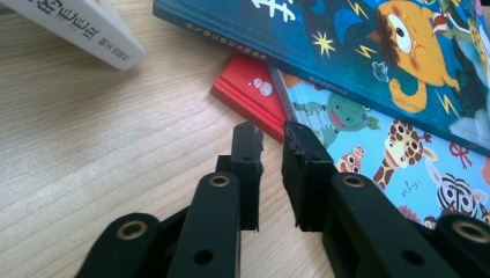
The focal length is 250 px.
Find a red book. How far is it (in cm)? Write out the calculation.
Location: (242, 88)
Opposite edges: (224, 69), (283, 112)
Apparent size = sqrt((283 - 224)^2 + (112 - 69)^2) = 73 px
Real size ≈ 4.4 cm
Distance = focal length * real size / apparent size = 250 * 4.4 / 73 = 15.1 cm
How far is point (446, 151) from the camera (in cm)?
18.7
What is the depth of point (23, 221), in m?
0.11
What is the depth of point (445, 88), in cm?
20.1
